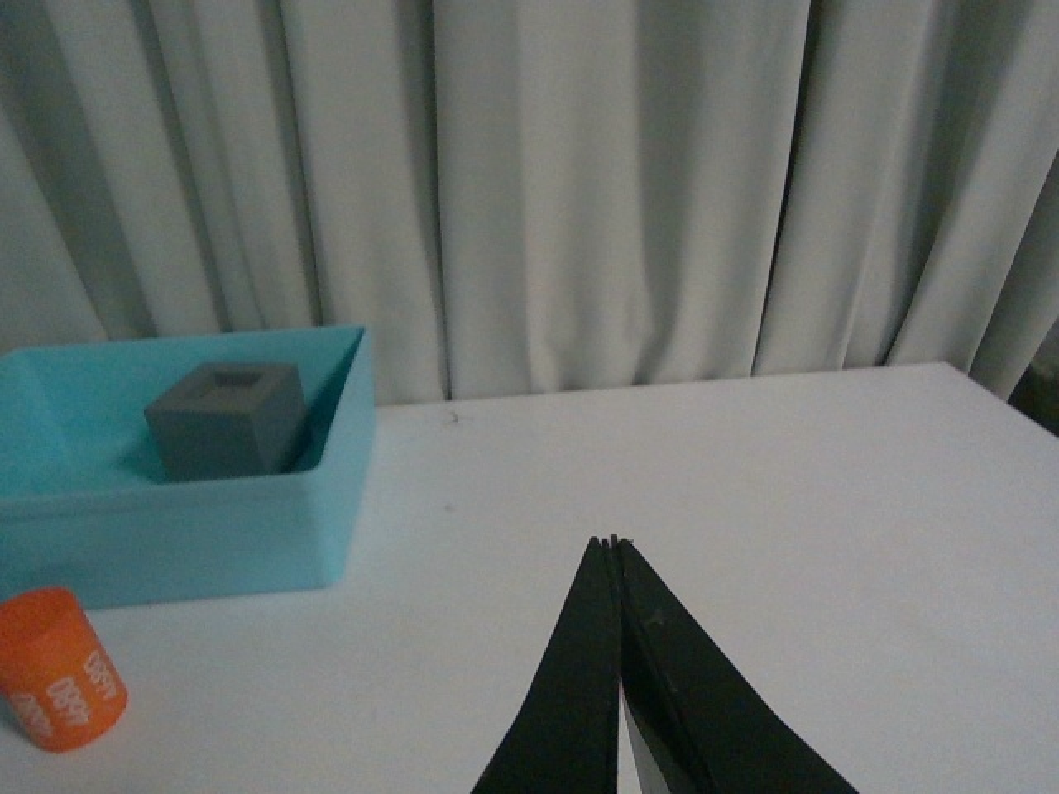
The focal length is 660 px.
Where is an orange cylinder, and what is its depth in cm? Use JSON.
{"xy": [60, 669], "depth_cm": 34.2}
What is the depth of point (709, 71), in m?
0.535
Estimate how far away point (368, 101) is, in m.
0.535
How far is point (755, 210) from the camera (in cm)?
60.2
